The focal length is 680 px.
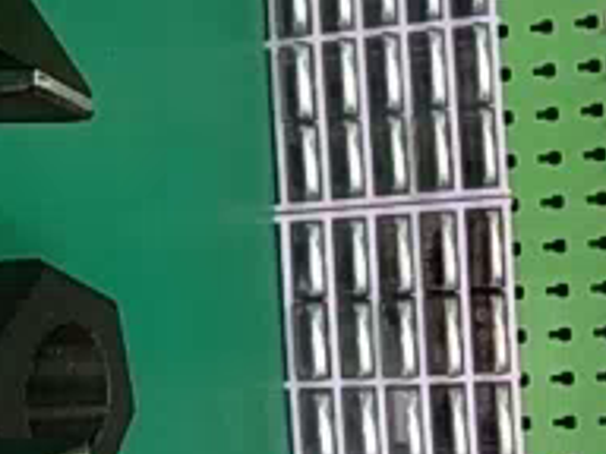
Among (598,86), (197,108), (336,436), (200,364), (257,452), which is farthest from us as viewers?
(598,86)

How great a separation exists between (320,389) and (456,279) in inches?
6.57

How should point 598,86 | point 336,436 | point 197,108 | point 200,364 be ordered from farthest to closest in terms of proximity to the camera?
point 598,86 → point 336,436 → point 197,108 → point 200,364

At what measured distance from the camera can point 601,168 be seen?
0.731m

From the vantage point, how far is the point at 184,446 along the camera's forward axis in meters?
0.479

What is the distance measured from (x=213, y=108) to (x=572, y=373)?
480mm

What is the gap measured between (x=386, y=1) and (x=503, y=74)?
193mm

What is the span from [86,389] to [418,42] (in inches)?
18.99

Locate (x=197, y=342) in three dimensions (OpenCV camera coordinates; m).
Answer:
(-0.076, 0.085, 0.507)

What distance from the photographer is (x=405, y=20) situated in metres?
0.650

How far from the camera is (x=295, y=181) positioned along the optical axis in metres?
0.670

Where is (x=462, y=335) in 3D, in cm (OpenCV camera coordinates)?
(14.6, 10.0, 60.9)

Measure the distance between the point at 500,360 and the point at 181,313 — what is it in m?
0.291

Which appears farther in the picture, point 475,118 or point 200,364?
point 475,118

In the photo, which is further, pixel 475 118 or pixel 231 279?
pixel 475 118

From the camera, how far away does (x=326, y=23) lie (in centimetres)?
67.2

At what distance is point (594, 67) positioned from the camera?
751 mm

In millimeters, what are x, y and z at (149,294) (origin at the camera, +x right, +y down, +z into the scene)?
(-97, 45, 452)

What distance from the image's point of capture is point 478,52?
627mm

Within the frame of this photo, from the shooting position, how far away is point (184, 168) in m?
0.514

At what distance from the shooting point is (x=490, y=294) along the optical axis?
0.609 m

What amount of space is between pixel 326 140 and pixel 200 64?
0.507 feet

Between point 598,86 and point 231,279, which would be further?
point 598,86
